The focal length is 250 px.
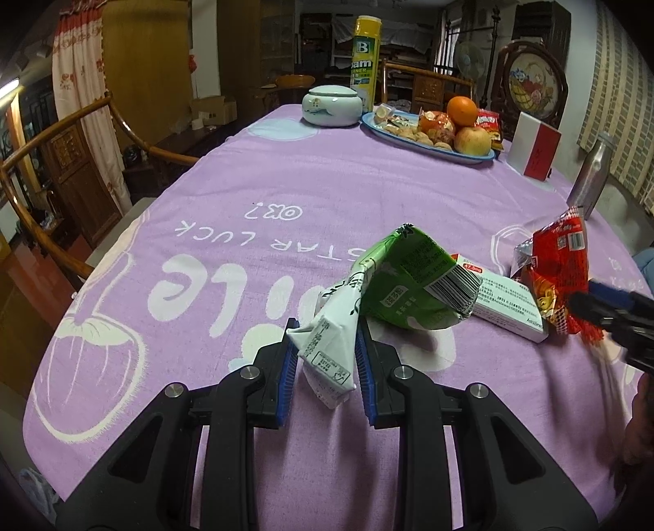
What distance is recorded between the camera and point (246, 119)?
77.20 inches

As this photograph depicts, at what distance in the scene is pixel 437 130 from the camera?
1.374 ft

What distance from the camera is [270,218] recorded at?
0.251 metres

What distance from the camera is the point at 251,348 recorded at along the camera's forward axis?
0.152 m

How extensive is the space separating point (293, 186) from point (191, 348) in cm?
22.0

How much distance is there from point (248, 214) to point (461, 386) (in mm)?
248

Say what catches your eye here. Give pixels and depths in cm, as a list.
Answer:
- counter (285, 179): 30.9 cm
- green wrapper (413, 286): 12.3 cm

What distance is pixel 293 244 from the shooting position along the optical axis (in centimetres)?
22.3

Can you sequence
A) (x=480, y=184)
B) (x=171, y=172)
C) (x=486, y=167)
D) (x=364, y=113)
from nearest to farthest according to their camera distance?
1. (x=480, y=184)
2. (x=486, y=167)
3. (x=364, y=113)
4. (x=171, y=172)

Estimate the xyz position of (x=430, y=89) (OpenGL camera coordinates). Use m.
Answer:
(0.568, 0.957, -1.071)

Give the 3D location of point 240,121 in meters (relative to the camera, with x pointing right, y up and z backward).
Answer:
(-0.790, 1.272, -1.931)

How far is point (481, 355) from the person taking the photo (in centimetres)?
14.9

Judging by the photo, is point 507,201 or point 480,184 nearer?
point 507,201

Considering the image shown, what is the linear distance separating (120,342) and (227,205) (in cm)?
18.5

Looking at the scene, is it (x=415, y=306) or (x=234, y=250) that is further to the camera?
(x=234, y=250)

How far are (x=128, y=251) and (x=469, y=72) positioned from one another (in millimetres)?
2829

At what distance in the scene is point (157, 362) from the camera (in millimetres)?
135

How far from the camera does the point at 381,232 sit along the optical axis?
0.792ft
